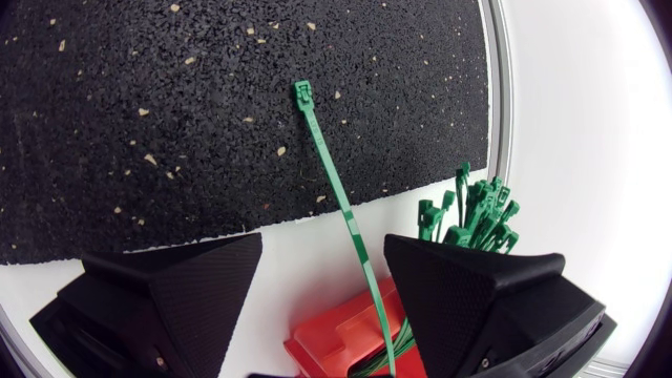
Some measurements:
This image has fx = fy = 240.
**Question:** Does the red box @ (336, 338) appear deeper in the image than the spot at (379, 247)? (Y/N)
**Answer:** N.

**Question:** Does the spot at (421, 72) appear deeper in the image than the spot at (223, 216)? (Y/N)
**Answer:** Y.

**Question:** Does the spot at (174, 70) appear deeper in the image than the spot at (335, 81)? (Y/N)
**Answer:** N.

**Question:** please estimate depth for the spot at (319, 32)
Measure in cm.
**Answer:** 11.6 centimetres.

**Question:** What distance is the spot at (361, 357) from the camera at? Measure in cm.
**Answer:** 10.5 centimetres.

